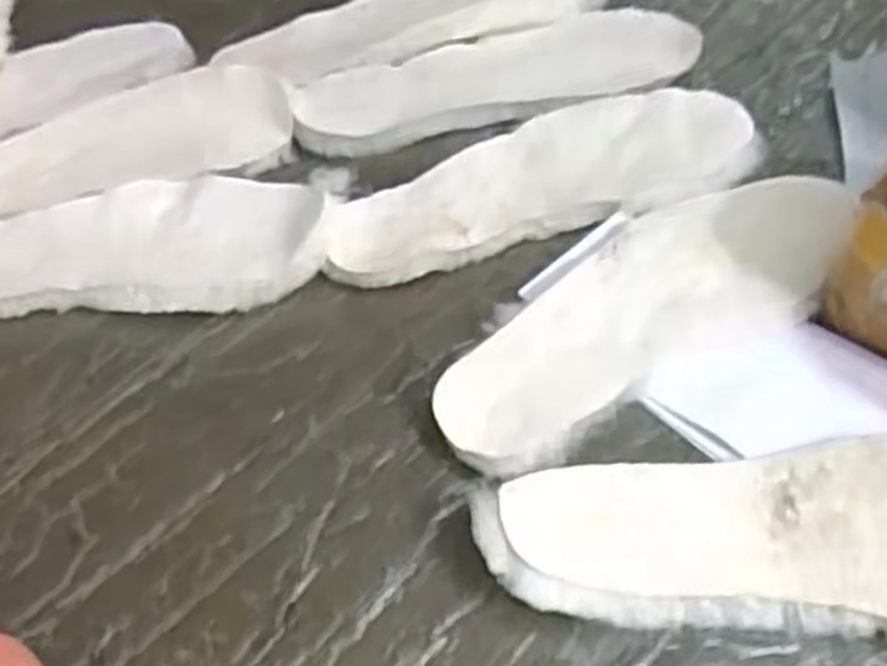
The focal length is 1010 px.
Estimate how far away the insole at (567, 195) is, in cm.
60.7
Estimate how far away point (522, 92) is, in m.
0.660
